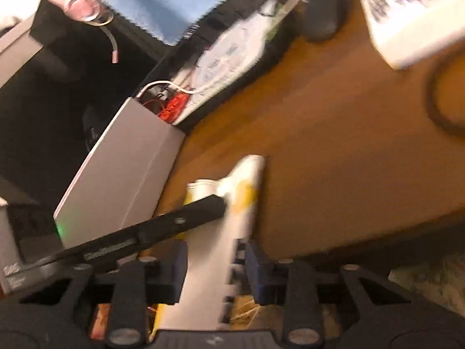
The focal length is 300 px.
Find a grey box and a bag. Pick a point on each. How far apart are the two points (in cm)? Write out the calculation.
Grey box: at (124, 165), depth ~ 40.4 cm
Bag: at (242, 198), depth ~ 22.5 cm
Difference across the image ~ 14.9 cm
Depth difference = 40.4 - 22.5 = 17.9 cm
Straight-line distance = sqrt(difference across the image**2 + depth difference**2) = sqrt(14.9**2 + 17.9**2) = 23.3 cm
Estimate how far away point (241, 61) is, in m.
0.374
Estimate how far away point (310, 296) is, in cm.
7.1
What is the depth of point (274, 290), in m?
0.088
